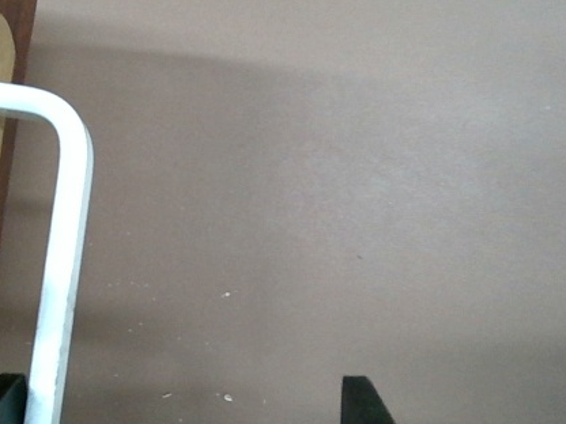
Input: Are my fingertips within 20 centimetres of the white U-shaped handle?
[a] Yes
[b] No
Output: [a]
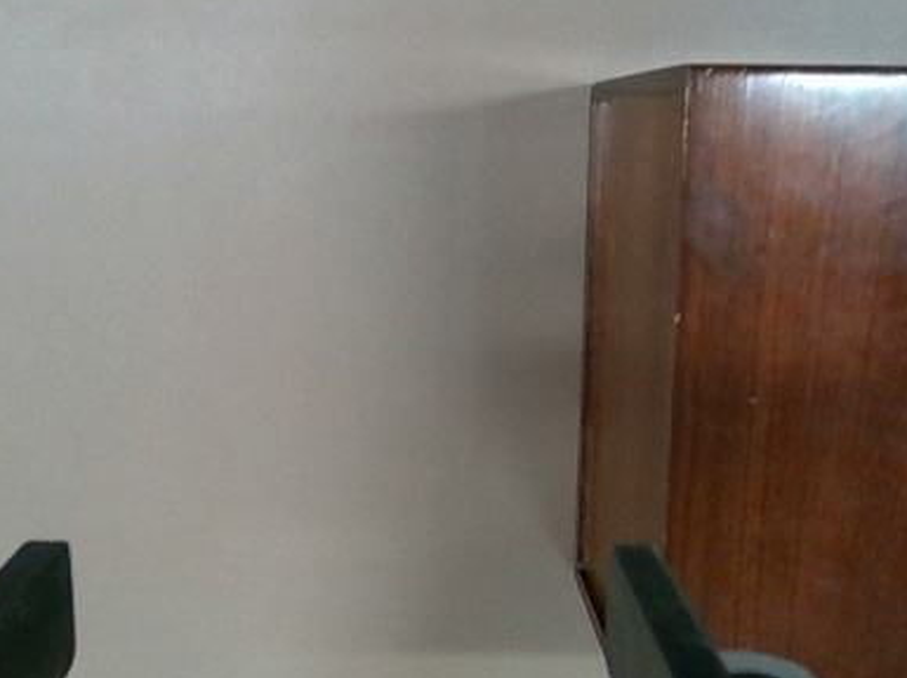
Input: Are my fingertips within 46 centimetres of the block?
[a] Yes
[b] No
Output: [a]
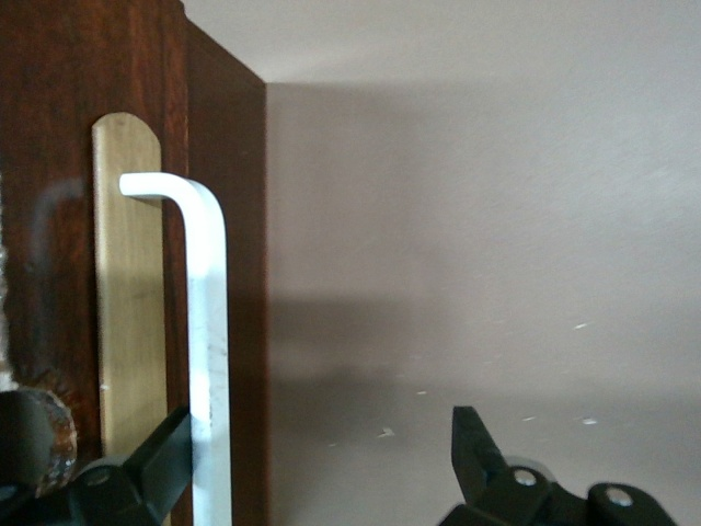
Input: Are my fingertips within 4 centimetres of the white U-shaped handle?
[a] No
[b] Yes
Output: [a]
